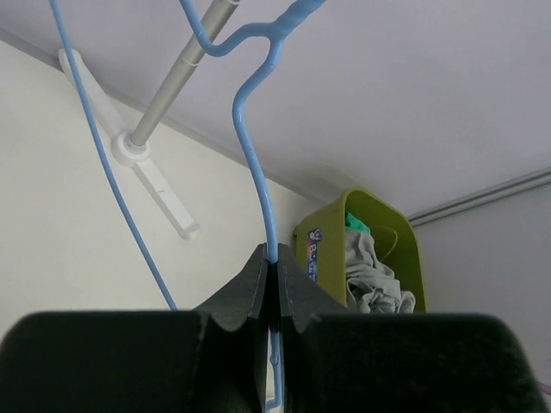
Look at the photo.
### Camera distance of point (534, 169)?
75.7 cm

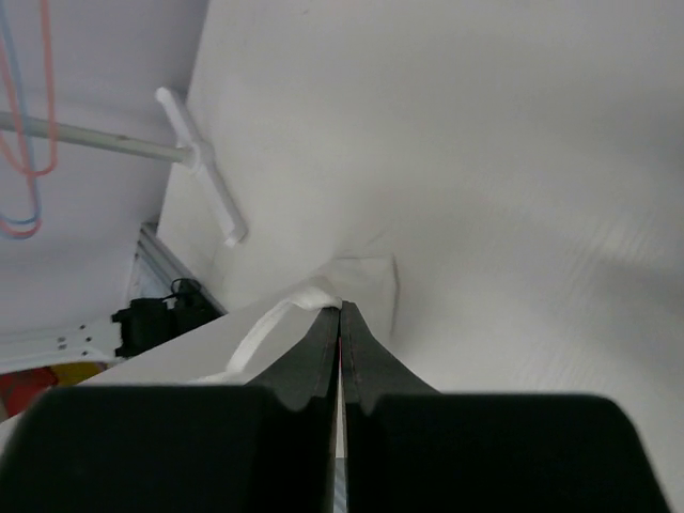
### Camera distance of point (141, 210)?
86.2 cm

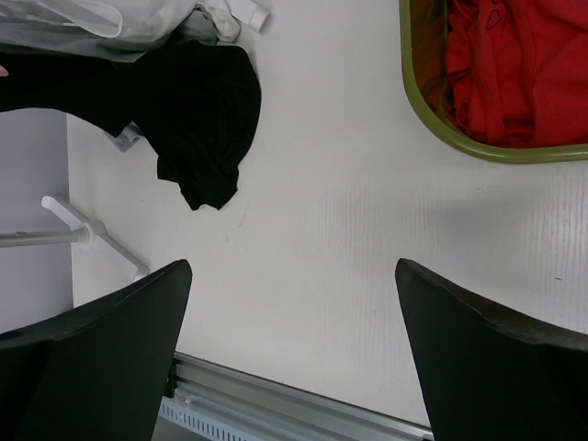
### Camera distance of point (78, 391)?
7.5 cm

